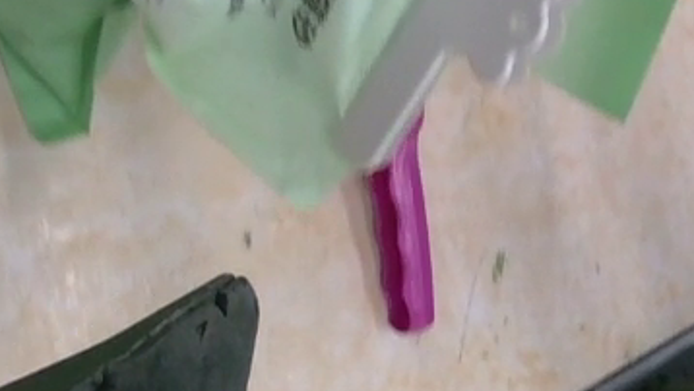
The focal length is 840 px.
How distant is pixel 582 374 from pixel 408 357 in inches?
7.41

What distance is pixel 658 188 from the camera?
698 millimetres

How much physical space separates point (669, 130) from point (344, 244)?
15.51 inches

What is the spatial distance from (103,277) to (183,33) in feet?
0.438

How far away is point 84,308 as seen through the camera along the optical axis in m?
0.370

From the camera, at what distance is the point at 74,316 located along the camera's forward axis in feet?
1.204

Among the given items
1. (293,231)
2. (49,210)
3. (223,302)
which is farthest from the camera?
(293,231)

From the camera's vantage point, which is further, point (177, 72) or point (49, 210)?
point (49, 210)

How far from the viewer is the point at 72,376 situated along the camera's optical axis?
0.104 m

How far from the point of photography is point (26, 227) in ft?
1.169

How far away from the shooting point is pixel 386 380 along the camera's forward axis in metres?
0.480

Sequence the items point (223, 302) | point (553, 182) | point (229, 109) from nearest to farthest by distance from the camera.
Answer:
1. point (223, 302)
2. point (229, 109)
3. point (553, 182)

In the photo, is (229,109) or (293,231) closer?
(229,109)

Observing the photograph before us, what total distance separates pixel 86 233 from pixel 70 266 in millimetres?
15

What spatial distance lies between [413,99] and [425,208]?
23.0 cm

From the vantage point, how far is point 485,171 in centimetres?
54.5

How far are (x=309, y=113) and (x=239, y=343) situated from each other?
158 mm

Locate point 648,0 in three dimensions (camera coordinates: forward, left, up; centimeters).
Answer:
(29.8, -11.2, 7.3)

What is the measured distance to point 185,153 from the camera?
0.403m

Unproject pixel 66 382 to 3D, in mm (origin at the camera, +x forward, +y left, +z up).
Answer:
(102, 31, -21)

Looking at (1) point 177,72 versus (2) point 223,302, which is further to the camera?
(1) point 177,72

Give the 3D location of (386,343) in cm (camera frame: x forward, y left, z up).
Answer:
(48.1, -2.4, -8.4)

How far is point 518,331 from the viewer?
0.562 metres
